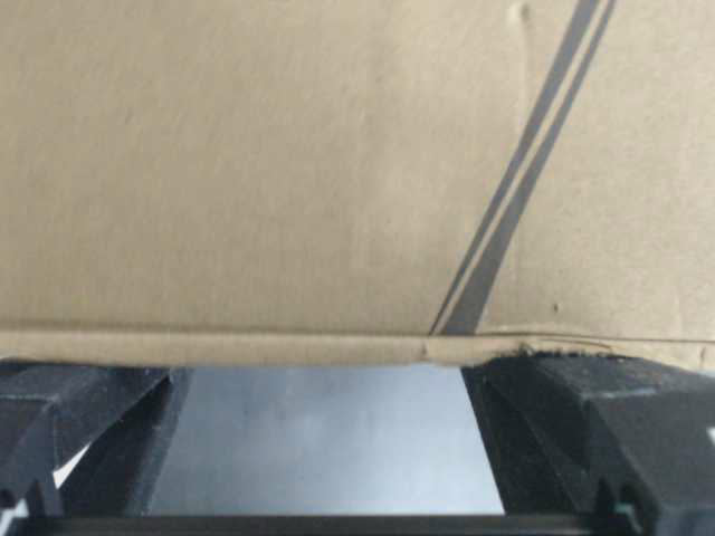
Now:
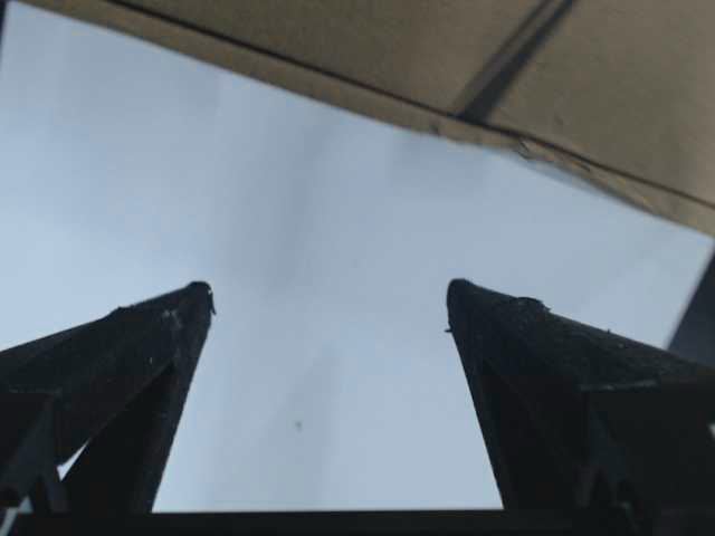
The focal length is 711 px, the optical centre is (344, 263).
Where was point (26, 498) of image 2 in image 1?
on the gripper
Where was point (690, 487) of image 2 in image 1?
on the gripper
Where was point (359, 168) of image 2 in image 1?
out of view
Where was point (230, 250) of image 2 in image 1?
out of view
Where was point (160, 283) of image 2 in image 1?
out of view
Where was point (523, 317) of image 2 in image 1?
on the gripper
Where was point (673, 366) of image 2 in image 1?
on the gripper
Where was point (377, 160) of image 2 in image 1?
out of view
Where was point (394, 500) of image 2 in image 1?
out of view
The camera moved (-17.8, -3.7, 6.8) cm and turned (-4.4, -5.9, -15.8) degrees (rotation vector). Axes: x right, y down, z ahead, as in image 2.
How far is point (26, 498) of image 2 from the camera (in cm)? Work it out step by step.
In image 1: it moves with the camera, so can't triangulate
Depth ≈ 8.8 cm
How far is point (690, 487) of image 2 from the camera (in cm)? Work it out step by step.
In image 1: it moves with the camera, so can't triangulate
Depth ≈ 8.7 cm
